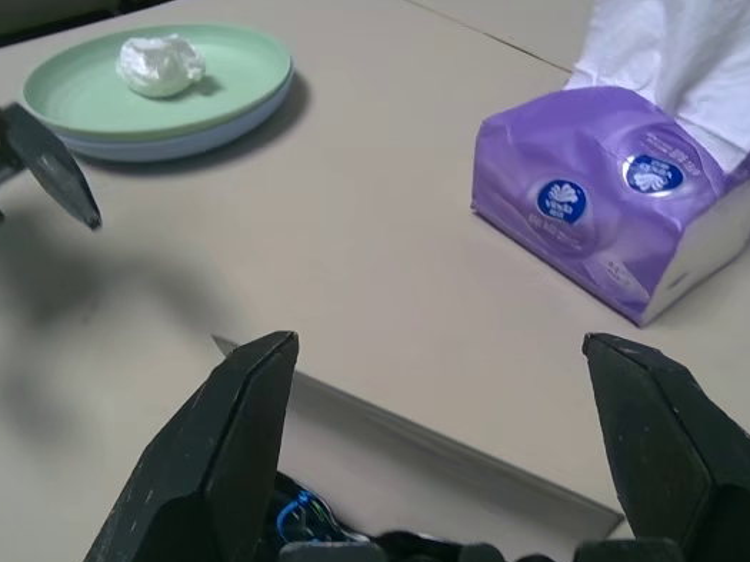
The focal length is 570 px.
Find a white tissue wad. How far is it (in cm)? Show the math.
Position in the image: (157, 67)
Opposite edges: (116, 70), (204, 63)
Apparent size = sqrt((204 - 116)^2 + (70 - 63)^2) = 88 px
True size: about 6.7 cm
Depth = focal length * true size / apparent size = 570 * 6.7 / 88 = 43.4 cm
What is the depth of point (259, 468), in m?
0.099
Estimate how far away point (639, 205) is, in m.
0.241
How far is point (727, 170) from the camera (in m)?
0.245
